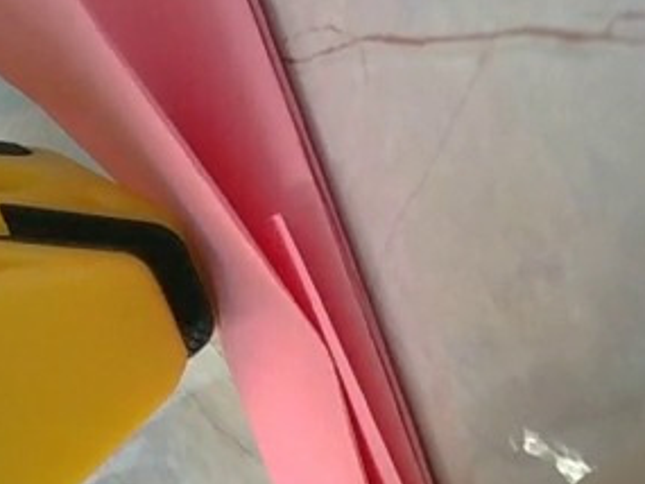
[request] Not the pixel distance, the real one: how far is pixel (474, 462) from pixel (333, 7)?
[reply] roughly 3.8 centimetres
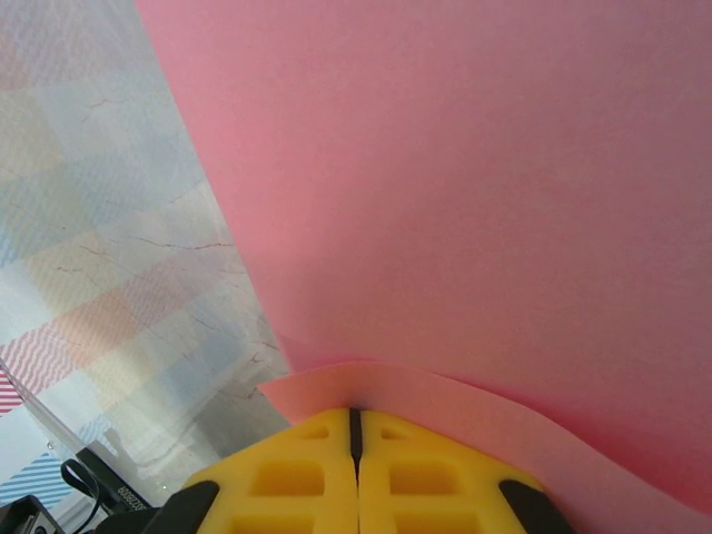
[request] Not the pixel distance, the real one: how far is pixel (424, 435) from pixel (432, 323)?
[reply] roughly 2.2 centimetres
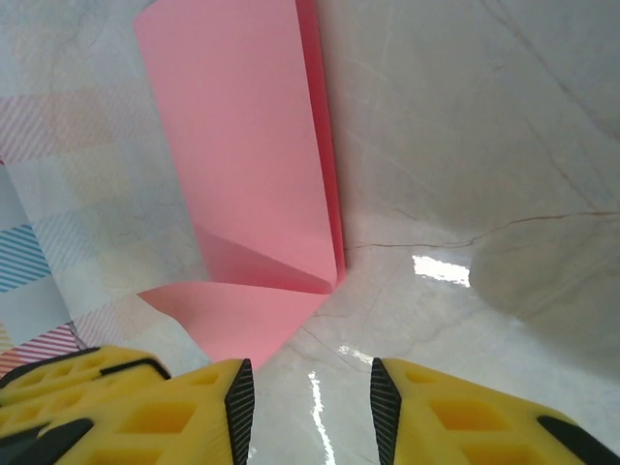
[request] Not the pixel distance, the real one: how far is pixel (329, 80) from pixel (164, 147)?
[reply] roughly 10.9 centimetres
